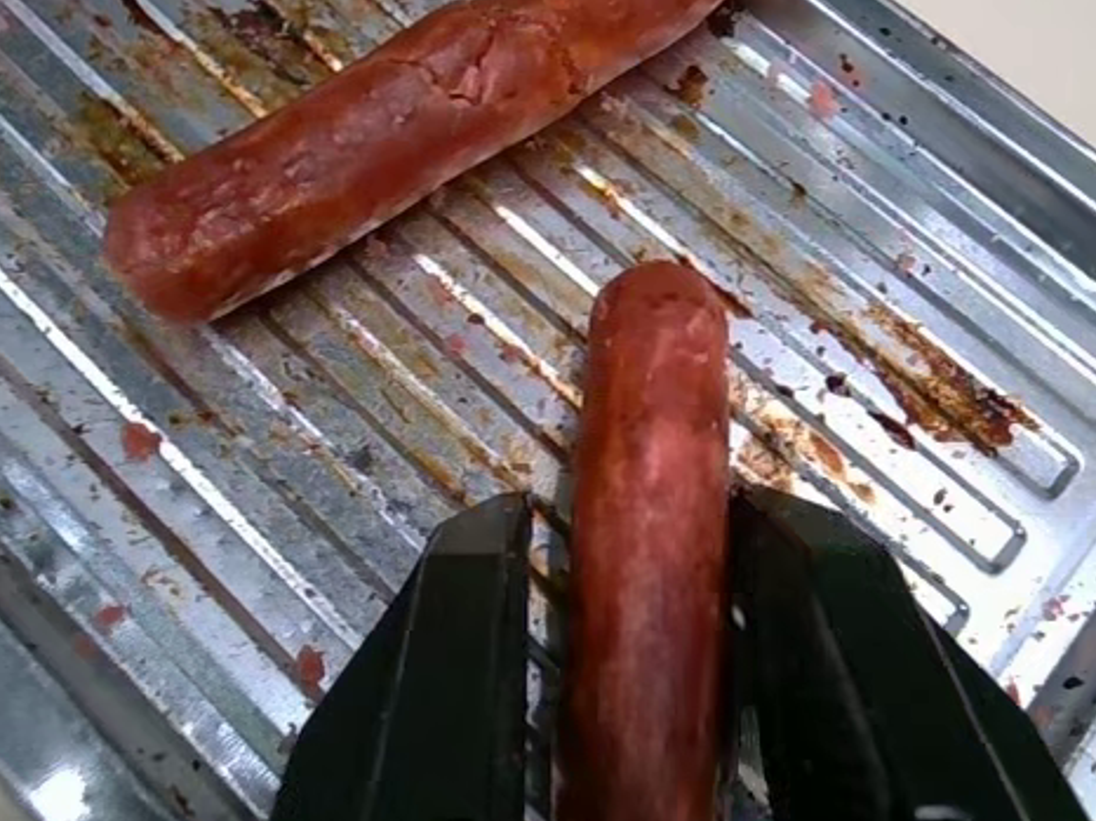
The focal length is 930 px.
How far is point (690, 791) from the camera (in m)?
0.08
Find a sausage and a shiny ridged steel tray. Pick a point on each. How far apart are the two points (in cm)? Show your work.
Sausage: at (250, 212), depth ≈ 10.4 cm
Shiny ridged steel tray: at (135, 530), depth ≈ 10.3 cm
Difference across the image ≈ 3.8 cm
Depth difference = 10.4 - 10.3 = 0.1 cm
Total distance = √(difference across the image² + depth difference²) = √(3.8² + 0.1²) = 3.8 cm
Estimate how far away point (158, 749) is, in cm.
9.3
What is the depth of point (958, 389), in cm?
12.6
